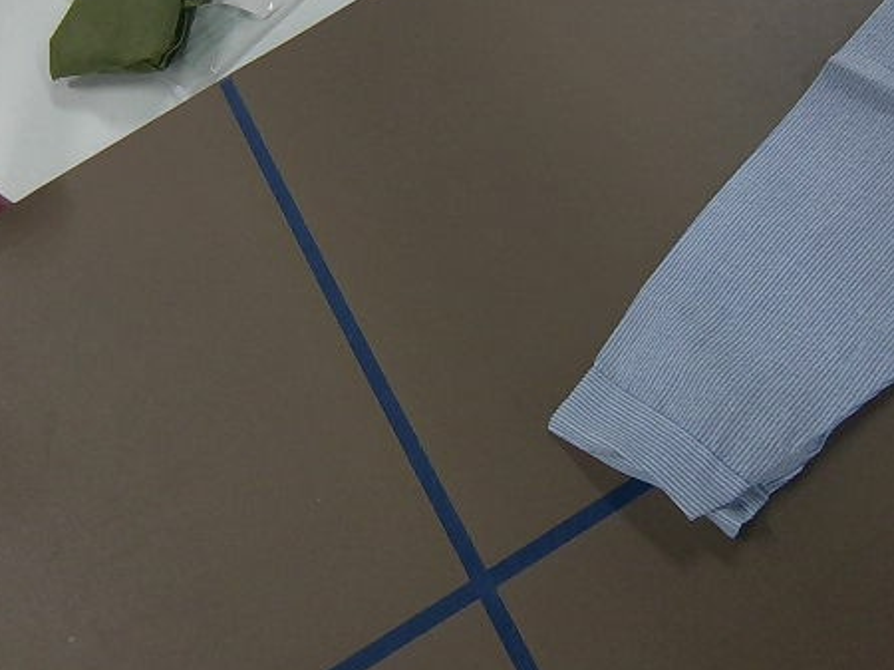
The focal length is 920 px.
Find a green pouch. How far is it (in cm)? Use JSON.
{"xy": [126, 24], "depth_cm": 80.7}
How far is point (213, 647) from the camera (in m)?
0.502
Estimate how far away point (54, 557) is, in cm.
54.3
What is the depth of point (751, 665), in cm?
44.7
